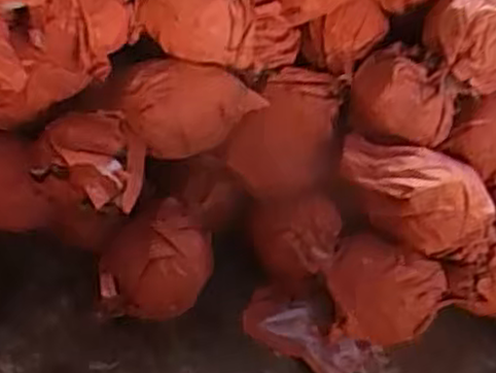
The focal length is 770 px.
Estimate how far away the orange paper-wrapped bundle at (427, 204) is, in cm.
63.4
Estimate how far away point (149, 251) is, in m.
0.60
